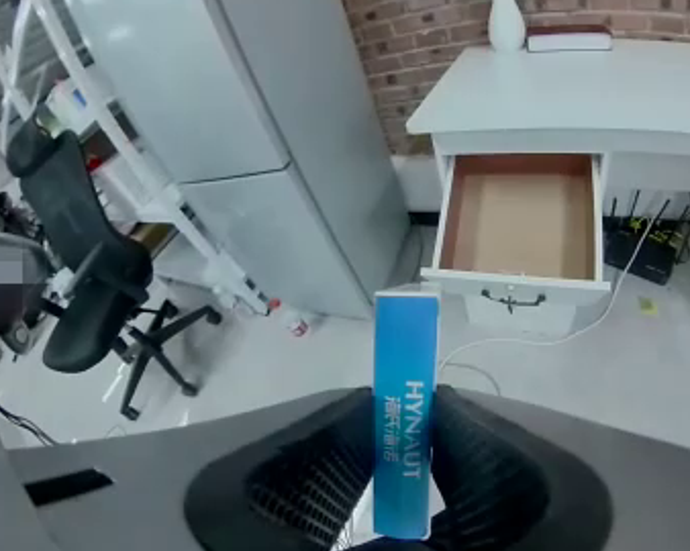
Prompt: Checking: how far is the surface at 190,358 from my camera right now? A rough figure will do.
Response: 1480 millimeters

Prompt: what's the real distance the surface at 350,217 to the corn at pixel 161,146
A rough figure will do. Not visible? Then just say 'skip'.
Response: skip

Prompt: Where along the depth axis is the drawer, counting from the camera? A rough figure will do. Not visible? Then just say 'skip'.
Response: 577 millimeters

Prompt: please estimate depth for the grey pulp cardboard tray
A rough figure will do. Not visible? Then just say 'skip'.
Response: skip

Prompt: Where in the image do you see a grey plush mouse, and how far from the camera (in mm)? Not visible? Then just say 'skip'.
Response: skip

